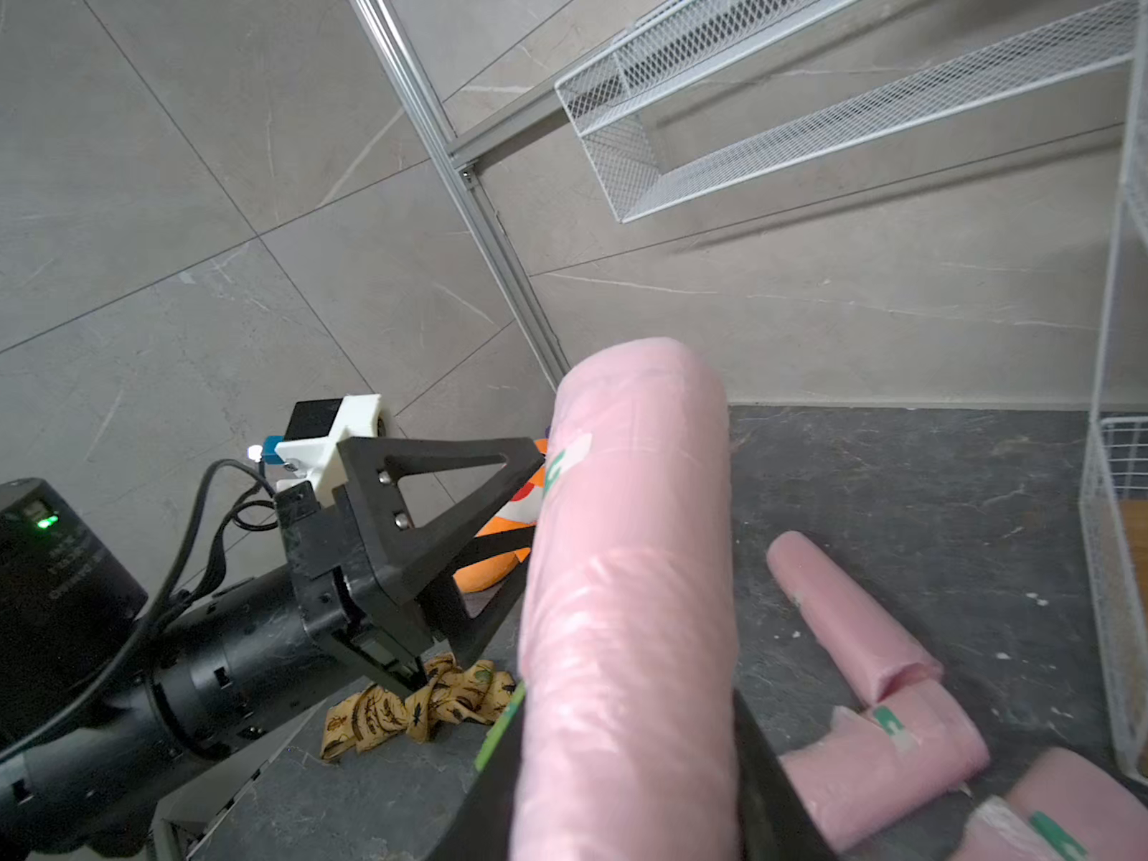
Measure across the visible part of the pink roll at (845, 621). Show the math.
Physical span ≈ 4.8 cm
Edges: (822, 645), (870, 596)
Span in the image = sqrt((870 - 822)^2 + (645 - 596)^2) = 69 px
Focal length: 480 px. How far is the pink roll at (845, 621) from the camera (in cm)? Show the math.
Distance = focal length * physical span / span in the image = 480 * 4.8 / 69 = 33.4 cm
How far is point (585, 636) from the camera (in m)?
0.078
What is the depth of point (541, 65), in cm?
58.1
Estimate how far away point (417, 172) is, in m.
0.709
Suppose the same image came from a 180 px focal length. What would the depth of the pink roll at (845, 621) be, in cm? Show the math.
Distance = focal length * physical span / span in the image = 180 * 4.8 / 69 = 12.5 cm
